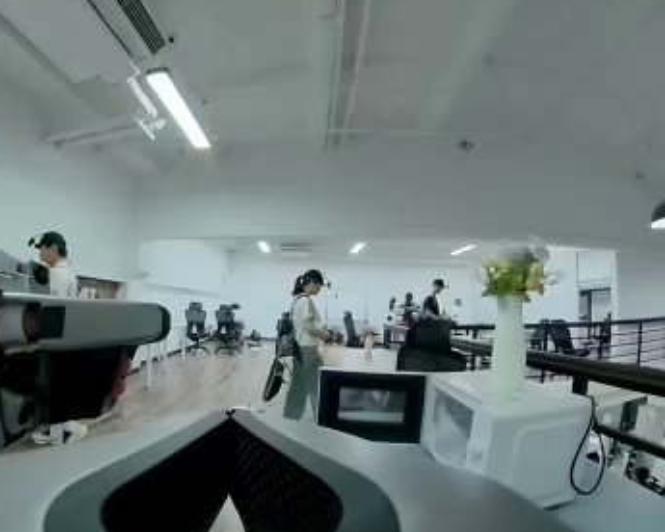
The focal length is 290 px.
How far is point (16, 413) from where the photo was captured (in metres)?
0.10

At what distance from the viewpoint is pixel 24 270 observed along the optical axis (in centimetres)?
13.4

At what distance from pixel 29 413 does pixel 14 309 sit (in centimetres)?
7.7

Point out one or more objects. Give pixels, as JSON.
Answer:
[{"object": "microwave", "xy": [504, 438]}]

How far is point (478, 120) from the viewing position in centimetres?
358.6

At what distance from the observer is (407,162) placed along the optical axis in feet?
12.75

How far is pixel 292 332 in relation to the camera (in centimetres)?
240.2

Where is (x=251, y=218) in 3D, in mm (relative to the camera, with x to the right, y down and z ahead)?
(-1058, -645, 3788)

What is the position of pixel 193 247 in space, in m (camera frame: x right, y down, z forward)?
(-2.370, -0.339, 4.651)

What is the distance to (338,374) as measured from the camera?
943 mm

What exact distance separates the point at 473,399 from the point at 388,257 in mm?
4555

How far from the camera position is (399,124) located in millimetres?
3676

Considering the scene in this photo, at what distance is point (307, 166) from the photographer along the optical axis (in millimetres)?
3860

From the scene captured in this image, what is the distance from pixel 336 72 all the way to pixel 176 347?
16.220ft

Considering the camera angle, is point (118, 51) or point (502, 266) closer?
point (502, 266)

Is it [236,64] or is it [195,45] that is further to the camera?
[236,64]

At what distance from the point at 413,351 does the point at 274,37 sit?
262.8cm

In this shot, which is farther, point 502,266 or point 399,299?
point 399,299
